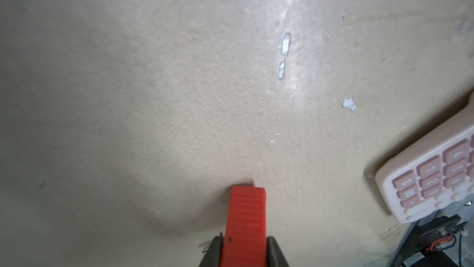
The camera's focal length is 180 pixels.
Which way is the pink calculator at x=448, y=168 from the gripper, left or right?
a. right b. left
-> a
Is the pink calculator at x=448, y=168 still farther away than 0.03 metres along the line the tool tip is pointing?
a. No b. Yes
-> b
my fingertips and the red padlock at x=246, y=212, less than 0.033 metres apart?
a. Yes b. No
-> a
